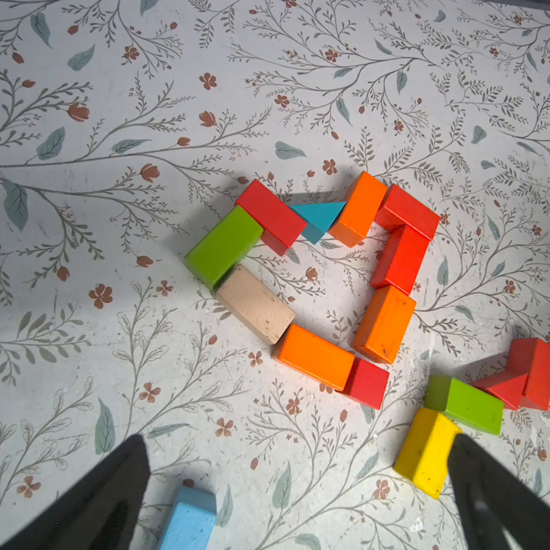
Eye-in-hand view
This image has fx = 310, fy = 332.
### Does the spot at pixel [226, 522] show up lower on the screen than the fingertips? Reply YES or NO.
YES

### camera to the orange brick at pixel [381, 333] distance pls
approximately 0.265 m

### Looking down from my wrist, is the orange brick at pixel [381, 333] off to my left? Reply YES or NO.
NO

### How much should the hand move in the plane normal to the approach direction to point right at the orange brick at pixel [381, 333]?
0.072 m to the right, then 0.074 m down

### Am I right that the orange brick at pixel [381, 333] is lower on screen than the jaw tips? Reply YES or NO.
NO

